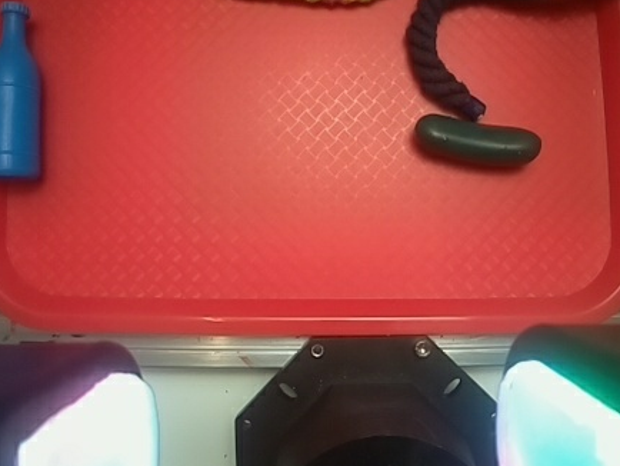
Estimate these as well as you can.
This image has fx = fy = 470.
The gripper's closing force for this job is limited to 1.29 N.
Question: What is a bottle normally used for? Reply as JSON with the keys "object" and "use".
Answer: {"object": "bottle", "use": "holding liquids"}

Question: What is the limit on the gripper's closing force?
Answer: 1.29 N

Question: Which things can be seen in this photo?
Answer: In view are a red tray, a blue bottle, a dark green pickle-shaped object, a dark rope, part of something yellow, and the black parts of a gripper.

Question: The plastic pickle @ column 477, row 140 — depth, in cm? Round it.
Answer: Depth: 27 cm.

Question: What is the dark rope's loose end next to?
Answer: The rope's loose end is next to the dark green, pickle-shaped object.

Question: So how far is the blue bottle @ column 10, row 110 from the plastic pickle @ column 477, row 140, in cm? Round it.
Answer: Roughly 28 cm.

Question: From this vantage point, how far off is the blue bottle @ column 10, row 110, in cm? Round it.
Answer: The depth is 27 cm.

